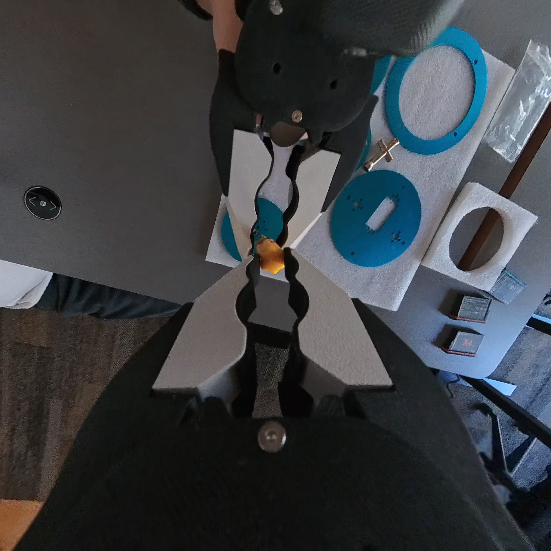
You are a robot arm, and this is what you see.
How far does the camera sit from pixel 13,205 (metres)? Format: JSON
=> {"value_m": 0.246}
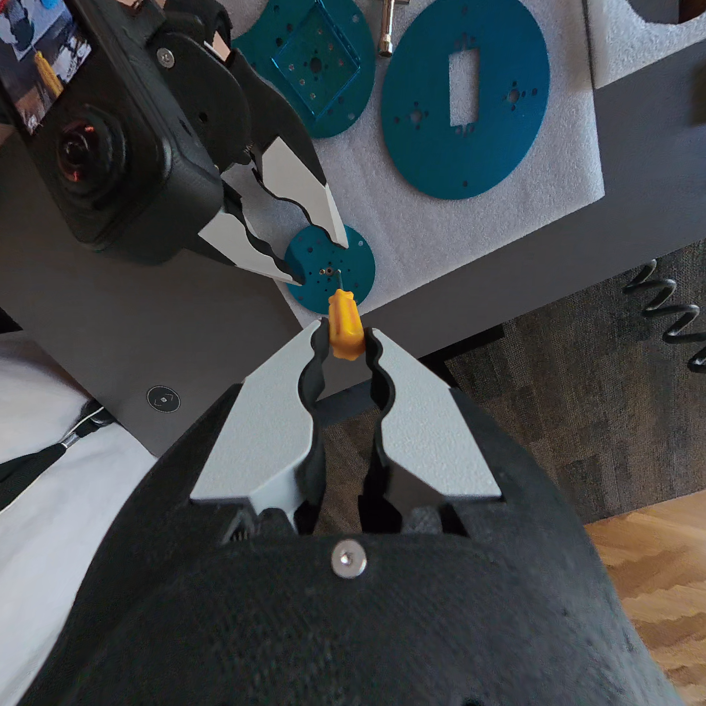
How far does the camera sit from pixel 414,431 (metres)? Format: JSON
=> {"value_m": 0.079}
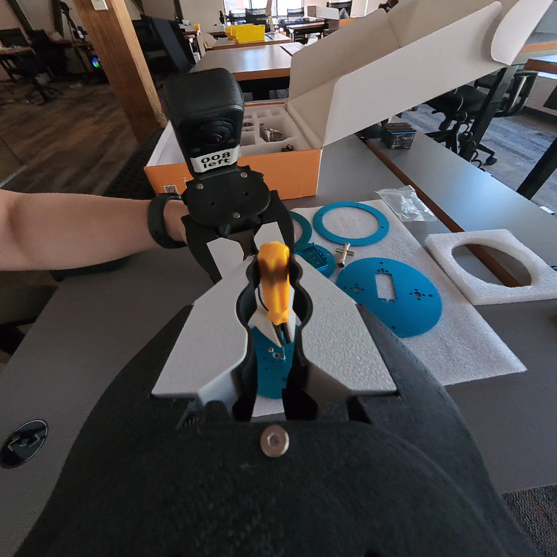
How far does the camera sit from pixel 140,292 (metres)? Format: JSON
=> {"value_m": 0.308}
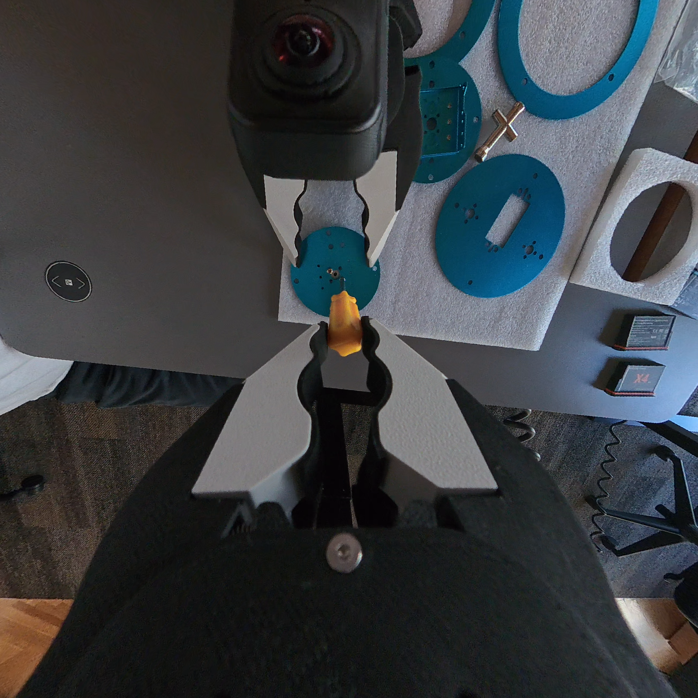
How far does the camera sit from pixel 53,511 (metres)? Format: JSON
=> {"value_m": 1.226}
